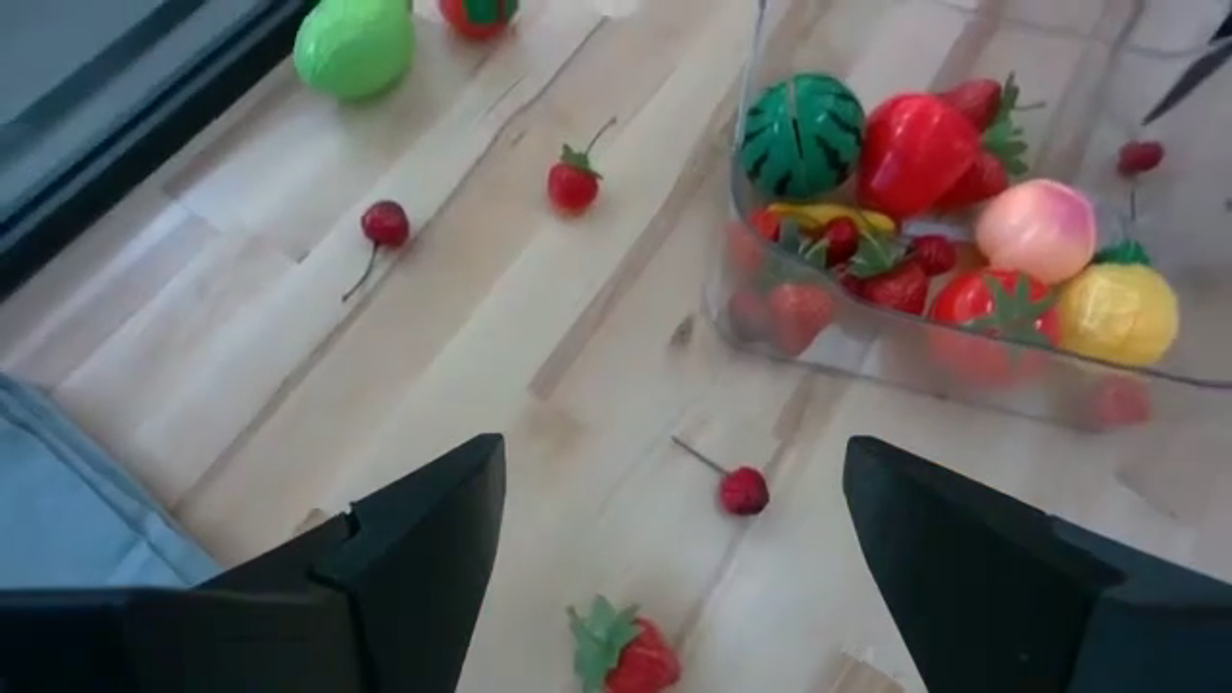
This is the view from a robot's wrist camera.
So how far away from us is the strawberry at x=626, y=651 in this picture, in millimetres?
242mm
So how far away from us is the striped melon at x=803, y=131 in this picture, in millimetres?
290mm
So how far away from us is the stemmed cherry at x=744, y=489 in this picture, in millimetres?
274mm
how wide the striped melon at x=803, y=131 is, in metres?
0.055m
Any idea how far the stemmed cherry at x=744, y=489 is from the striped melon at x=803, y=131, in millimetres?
167mm
